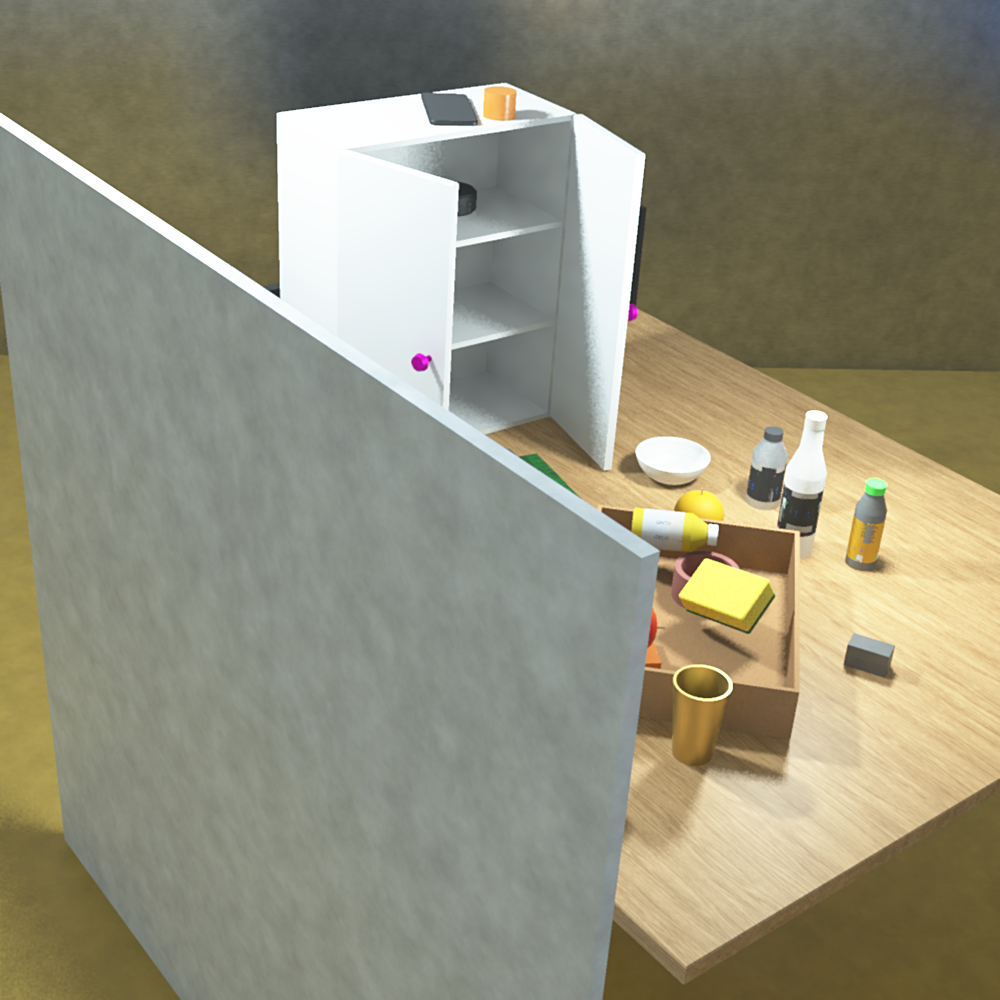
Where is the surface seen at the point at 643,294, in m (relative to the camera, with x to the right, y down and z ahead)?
(0.443, -0.634, 4.718)

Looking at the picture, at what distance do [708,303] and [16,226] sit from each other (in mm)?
2901

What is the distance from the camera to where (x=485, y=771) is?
1.535m

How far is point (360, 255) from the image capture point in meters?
2.253

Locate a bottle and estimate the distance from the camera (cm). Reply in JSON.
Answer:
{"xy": [805, 485], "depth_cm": 227.5}

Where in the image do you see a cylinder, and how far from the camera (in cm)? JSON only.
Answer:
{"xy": [499, 103], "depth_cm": 236.2}

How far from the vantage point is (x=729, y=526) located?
226.8 cm

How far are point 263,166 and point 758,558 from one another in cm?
260.8

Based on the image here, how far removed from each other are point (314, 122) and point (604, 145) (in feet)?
1.458

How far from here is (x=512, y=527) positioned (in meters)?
1.377

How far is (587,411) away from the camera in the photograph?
2559 millimetres

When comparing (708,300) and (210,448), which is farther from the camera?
(708,300)

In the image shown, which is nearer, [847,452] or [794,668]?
[794,668]

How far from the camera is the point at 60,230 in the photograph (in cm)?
205.7

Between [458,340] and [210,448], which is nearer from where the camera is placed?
[210,448]

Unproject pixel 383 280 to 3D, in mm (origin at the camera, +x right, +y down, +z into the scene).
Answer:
(-171, -322, 2244)

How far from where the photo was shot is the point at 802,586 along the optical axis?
7.460 ft

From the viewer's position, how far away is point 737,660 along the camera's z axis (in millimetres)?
2092

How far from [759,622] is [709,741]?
13.25 inches
